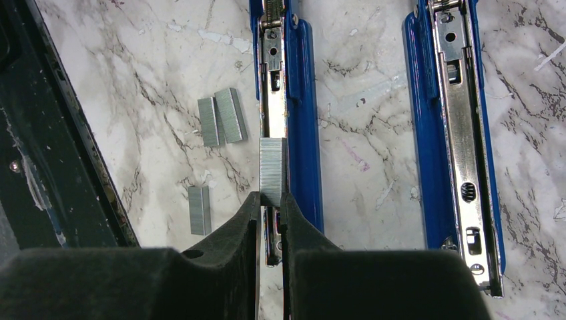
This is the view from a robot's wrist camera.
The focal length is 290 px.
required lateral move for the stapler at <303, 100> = Right
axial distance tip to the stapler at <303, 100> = 5.5 centimetres
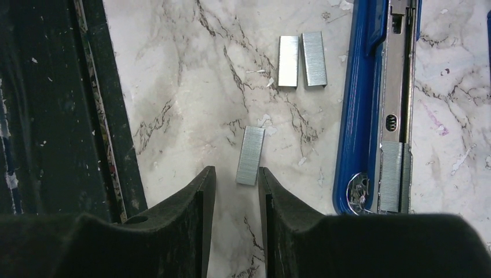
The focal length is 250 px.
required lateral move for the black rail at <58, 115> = Left
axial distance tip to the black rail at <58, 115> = 4.4 centimetres
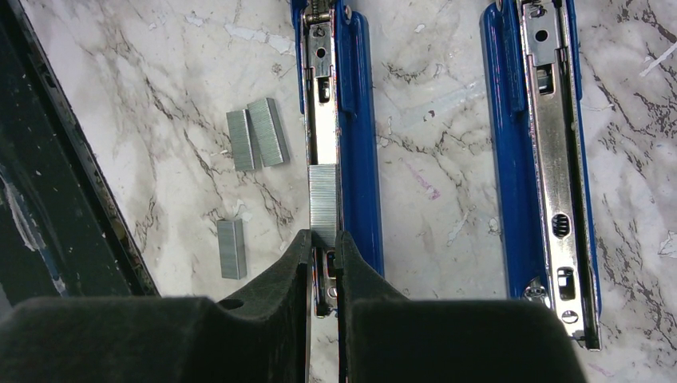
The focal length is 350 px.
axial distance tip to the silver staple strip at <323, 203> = 0.9 centimetres
